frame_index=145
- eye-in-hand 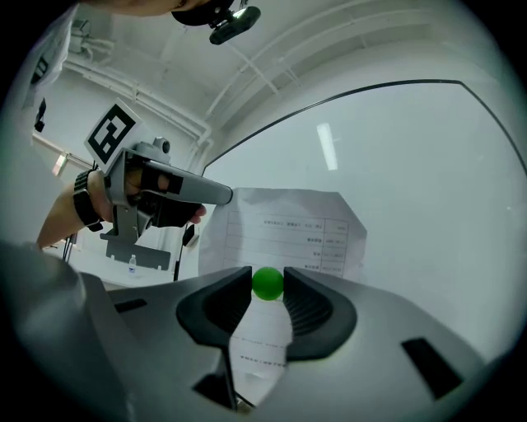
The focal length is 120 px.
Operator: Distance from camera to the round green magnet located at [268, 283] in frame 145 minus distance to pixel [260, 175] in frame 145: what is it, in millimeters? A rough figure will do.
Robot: -231
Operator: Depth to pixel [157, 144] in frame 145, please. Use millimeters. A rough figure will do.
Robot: 126
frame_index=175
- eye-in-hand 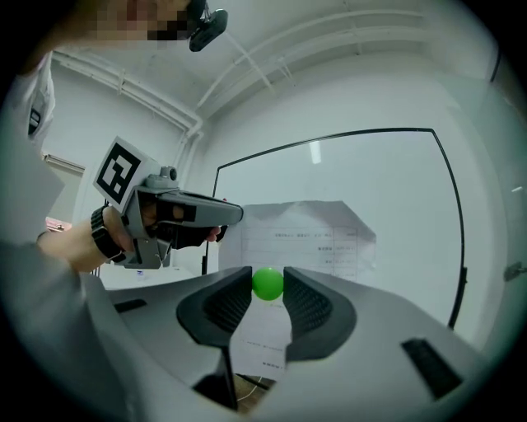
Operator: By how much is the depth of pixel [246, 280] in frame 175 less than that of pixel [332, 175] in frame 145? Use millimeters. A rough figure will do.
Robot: 110
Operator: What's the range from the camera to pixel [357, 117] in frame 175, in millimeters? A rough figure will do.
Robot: 694
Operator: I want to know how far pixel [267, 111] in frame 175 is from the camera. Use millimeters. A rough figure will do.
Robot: 1211
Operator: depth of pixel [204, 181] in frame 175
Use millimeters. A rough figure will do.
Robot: 1543
